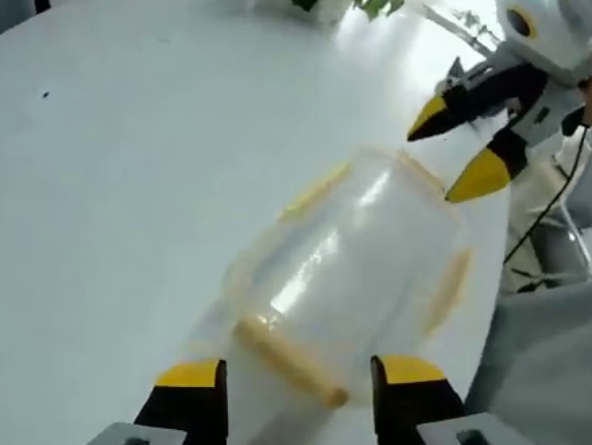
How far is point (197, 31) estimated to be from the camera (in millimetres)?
400

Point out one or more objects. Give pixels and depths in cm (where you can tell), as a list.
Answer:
- clear plastic food container (352, 264)
- white table (65, 171): 20.4 cm
- grey chair (576, 360)

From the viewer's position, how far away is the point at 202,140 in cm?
26.7

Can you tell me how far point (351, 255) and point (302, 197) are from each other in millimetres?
69

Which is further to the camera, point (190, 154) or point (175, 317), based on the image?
point (190, 154)

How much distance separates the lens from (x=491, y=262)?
295mm

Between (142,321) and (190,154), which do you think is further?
(190,154)

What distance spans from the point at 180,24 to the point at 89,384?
55.4cm

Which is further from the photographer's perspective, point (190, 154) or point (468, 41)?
point (468, 41)

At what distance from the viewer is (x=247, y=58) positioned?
37.6 cm

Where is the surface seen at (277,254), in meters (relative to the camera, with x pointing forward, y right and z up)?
(0.226, -0.015, -0.025)

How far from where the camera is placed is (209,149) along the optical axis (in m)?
0.26

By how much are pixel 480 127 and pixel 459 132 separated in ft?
0.41

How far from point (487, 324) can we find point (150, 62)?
539 mm

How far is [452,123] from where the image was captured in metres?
0.21

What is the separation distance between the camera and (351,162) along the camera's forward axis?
308 millimetres

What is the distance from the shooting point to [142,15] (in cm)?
41.3

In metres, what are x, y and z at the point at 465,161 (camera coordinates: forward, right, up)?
(0.399, 0.276, 0.101)
